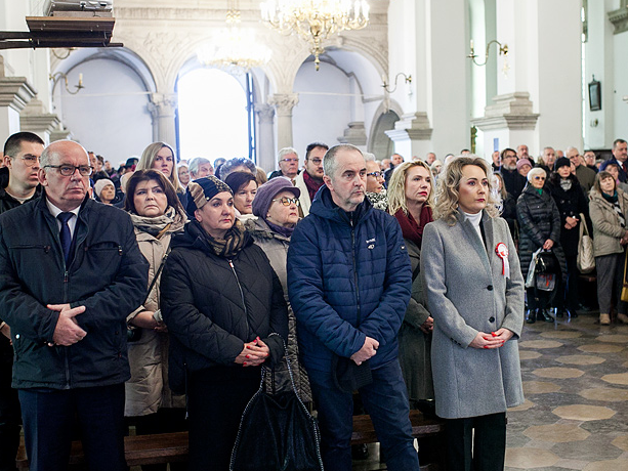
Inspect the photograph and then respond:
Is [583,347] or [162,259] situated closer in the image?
[162,259]

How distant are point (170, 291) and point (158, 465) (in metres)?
1.15

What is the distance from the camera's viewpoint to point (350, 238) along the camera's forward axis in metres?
3.53

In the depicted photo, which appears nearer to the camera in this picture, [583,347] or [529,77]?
[583,347]

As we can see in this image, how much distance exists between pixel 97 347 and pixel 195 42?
16.1 metres

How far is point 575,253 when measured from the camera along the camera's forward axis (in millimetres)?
8617

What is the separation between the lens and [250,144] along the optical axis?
2377cm

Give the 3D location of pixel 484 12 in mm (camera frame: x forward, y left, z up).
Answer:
(22265, -4444, 5824)

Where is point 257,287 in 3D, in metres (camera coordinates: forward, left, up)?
(3.57, 0.23, -0.21)

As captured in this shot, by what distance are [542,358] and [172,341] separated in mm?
4019

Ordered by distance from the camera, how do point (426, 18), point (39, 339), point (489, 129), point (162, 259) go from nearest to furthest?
1. point (39, 339)
2. point (162, 259)
3. point (489, 129)
4. point (426, 18)

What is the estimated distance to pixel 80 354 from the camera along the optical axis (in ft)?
10.7

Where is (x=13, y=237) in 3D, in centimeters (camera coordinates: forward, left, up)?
(330, 112, -1)

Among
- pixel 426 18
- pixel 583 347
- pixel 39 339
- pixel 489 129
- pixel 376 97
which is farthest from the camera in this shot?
pixel 376 97

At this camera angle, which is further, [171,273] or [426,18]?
[426,18]

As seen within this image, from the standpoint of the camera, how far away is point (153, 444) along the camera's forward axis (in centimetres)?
373

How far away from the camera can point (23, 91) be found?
25.3 feet

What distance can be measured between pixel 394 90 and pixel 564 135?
638 cm

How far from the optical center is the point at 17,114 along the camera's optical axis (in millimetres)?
8038

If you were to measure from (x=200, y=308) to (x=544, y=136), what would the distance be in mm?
9073

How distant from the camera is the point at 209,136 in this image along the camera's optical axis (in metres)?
24.2

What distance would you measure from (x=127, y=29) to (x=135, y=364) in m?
15.6

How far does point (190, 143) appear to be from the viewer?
2428 centimetres
